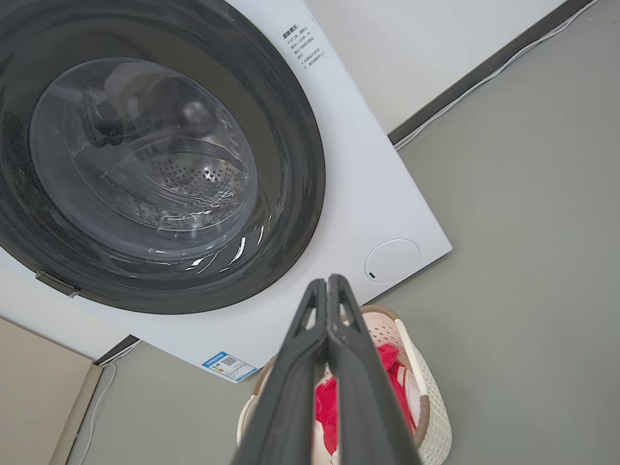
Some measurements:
Between pixel [227, 97] and pixel [88, 179], the more distant from the lens is pixel [88, 179].
When pixel [363, 223] and pixel [236, 24] are compared by camera distance, the farther is pixel [363, 223].
In the real scene, pixel [236, 24] and pixel [520, 354] are separated by 0.554 m, point to point.
Along the camera's viewing axis, pixel [346, 264] is 0.585 m out.
Relative to the camera, pixel [520, 354] sits at a depth of 0.435 m.
